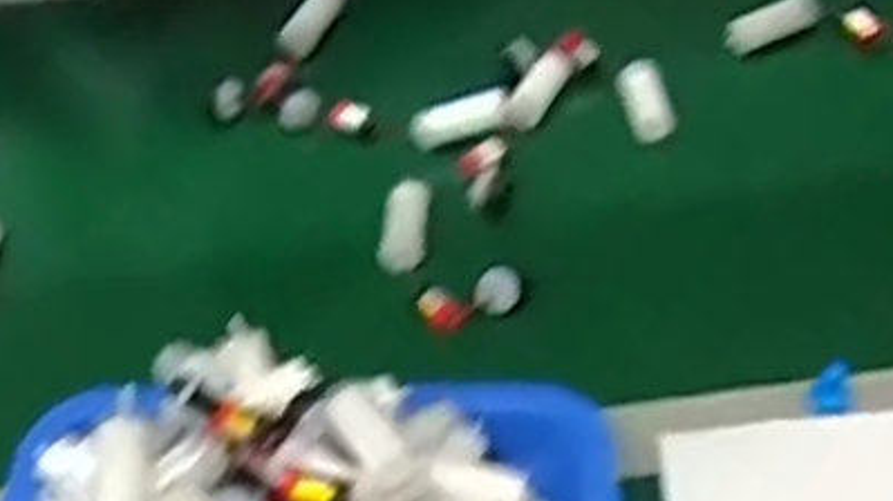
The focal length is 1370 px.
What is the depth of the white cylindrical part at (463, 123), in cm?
75.5
